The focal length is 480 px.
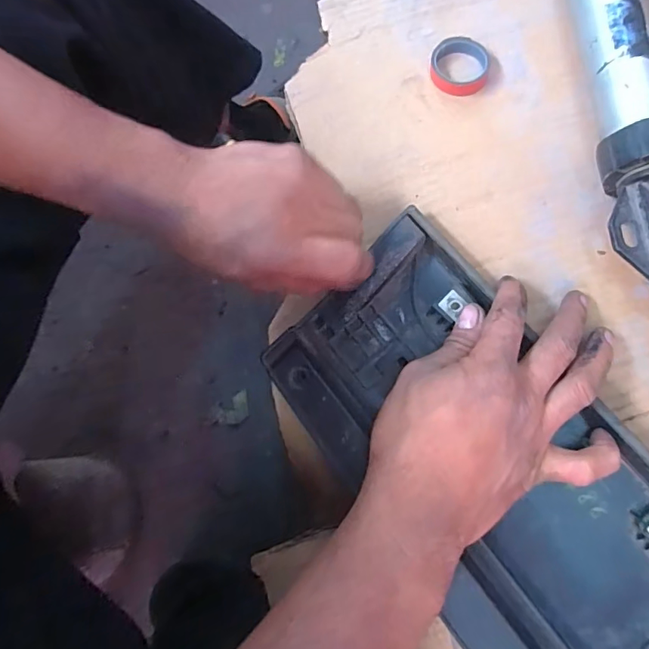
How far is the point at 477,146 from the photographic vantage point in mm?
330

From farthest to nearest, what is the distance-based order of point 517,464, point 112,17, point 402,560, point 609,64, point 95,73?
1. point 112,17
2. point 95,73
3. point 609,64
4. point 517,464
5. point 402,560

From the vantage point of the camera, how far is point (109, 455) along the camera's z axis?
708mm

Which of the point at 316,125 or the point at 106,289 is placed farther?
the point at 106,289

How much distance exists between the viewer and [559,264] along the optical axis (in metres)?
0.305

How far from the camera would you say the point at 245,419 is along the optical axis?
26.94 inches

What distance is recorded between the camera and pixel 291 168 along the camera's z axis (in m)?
0.275

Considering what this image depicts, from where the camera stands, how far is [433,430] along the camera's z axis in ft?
0.776

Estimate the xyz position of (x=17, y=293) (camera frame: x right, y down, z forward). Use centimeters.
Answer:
(-21.3, -2.8, 38.9)

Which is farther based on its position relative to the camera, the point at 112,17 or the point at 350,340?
the point at 112,17

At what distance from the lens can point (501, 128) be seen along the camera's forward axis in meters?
0.329

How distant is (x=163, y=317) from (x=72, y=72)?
17.84 inches

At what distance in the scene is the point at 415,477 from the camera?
0.231m

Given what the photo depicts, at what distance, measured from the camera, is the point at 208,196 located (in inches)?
10.79

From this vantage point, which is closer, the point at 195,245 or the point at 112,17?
the point at 195,245

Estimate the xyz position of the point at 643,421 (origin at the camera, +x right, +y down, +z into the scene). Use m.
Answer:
(0.198, 0.060, 0.277)

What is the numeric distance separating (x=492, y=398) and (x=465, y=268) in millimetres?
98

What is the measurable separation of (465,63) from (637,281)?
0.214 m

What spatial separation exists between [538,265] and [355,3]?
27.1 centimetres

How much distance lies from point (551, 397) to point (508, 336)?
4.1cm

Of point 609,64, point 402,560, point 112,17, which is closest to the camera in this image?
point 402,560

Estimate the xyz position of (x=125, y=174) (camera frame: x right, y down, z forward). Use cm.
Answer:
(-10.7, -8.6, 28.0)

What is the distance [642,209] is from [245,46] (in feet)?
1.393
